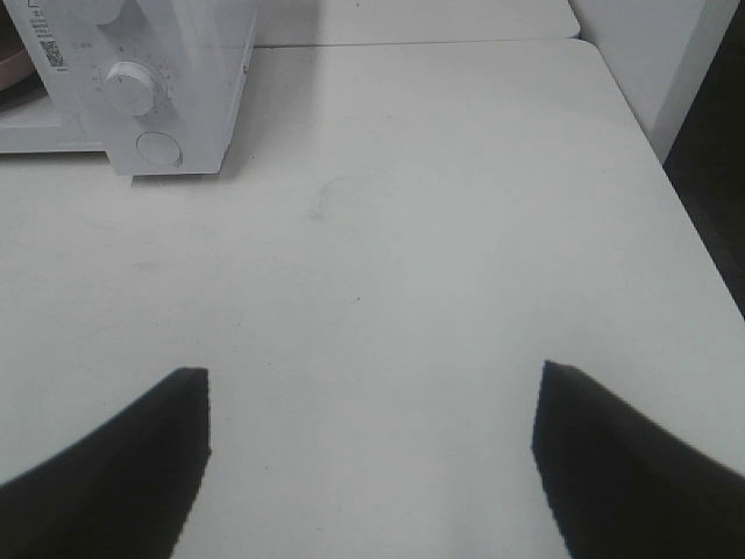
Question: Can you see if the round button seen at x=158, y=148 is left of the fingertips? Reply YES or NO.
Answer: YES

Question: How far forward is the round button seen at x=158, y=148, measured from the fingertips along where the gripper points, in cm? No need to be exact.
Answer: About 40 cm along the axis.

